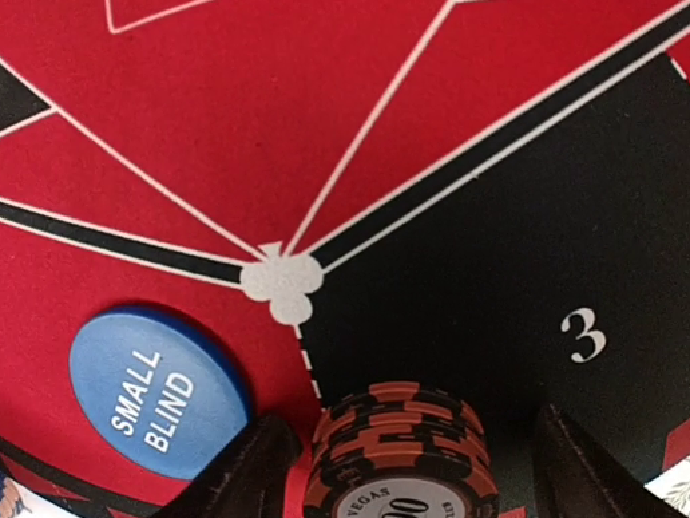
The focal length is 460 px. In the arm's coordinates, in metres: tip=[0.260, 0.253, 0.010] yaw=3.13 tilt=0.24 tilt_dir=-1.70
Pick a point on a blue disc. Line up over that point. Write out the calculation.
Blue disc: at (157, 387)
Going straight down, the gripper lands at: (408, 436)
Offset right in the image ≈ -0.056 m
Offset up in the image ≈ 0.013 m
Image right, in the arm's axes = (cos(yaw), sin(yaw)) = (cos(3.13), sin(3.13)) = (-1.000, 0.012)
Image up, in the arm's axes = (-sin(yaw), cos(yaw)) = (-0.012, -1.000)
Move = offset right × image right + offset up × image up = -0.056 × (-1.000, 0.012) + 0.013 × (-0.012, -1.000) = (0.056, -0.014) m
Target = tip + move = (0.260, 0.253) + (0.056, -0.014) = (0.316, 0.239) m
Length of the move = √(0.056² + (-0.014)²) = 0.058 m
Lined up to begin with (within 0.02 m)? 0.058 ≥ 0.02, so no
